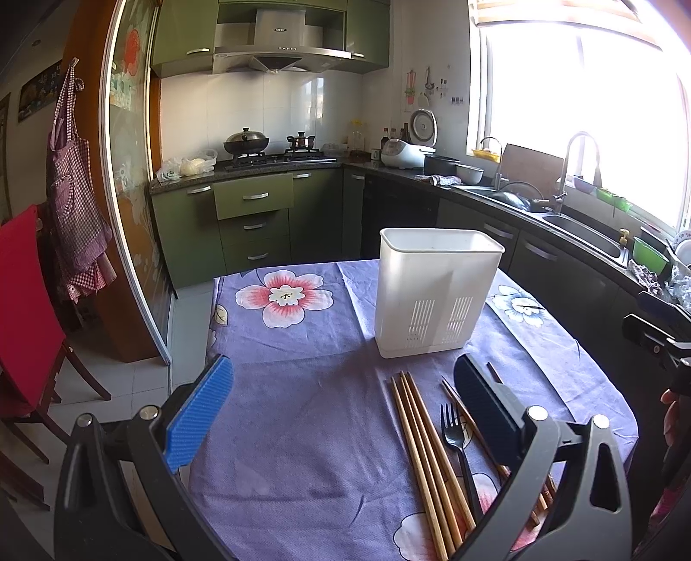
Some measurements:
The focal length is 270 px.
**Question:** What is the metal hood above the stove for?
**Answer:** It is used to draw away smoke, steam and cooking smells.

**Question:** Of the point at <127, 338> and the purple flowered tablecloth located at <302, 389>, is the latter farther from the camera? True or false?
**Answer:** False

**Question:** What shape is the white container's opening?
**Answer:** It is a rectangle with rounded corners.

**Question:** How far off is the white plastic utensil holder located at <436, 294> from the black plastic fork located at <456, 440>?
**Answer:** Estimated: 165 mm.

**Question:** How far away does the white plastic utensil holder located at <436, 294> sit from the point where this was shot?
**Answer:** Looks like 282 mm.

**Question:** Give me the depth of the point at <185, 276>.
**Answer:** Roughly 1561 mm.

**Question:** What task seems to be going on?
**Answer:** The grippers seem to be about to pick up chopsticks and a fork, probably to put them in the white holder.

